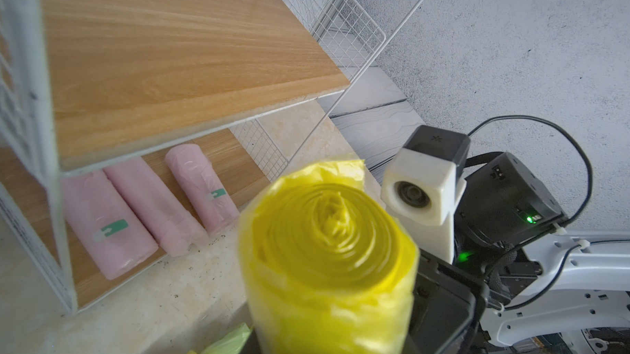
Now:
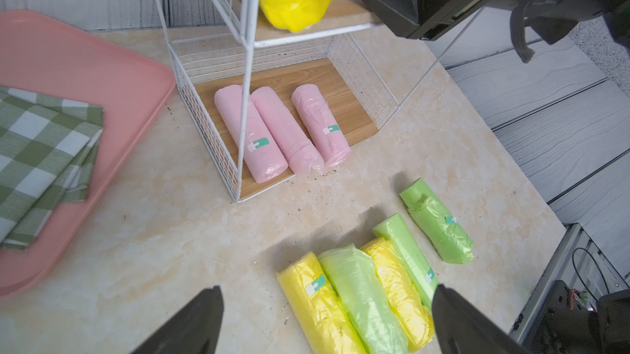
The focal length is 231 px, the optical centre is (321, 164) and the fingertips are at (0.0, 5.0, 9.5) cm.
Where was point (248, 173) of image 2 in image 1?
[94, 269]
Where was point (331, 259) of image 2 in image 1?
out of view
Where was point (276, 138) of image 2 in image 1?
[140, 216]
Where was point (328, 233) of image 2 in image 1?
[216, 315]
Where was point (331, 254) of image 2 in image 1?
[217, 348]
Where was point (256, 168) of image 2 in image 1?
[107, 262]
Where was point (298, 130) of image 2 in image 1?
[172, 201]
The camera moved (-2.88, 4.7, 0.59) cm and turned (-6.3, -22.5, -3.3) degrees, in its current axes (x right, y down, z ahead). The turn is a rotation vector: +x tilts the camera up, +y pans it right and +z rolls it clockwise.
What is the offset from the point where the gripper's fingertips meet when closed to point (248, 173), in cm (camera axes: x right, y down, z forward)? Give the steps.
Same point in image 1: (94, 269)
Lens distortion: small, but non-square pixels can throw off triangulation
Depth ≈ 32.4 cm
Right of the camera ≈ -10.2 cm
Down from the camera ≈ 1.1 cm
Offset = (right, down, depth) - fingertips = (-10.2, 1.1, 32.4) - (0.0, 5.0, 9.5) = (-10.2, -3.9, 22.9) cm
Would the fingertips close on that exact spot? no
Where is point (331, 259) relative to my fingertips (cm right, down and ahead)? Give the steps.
Same point in image 1: out of view, so can't triangulate
Depth ≈ 28.3 cm
Right of the camera ≈ 1.3 cm
Down from the camera ≈ 10.8 cm
Offset = (right, down, depth) - fingertips = (1.3, 10.8, 28.3) - (0.0, 5.0, 9.5) = (1.3, 5.8, 18.8) cm
Would the fingertips close on that exact spot? no
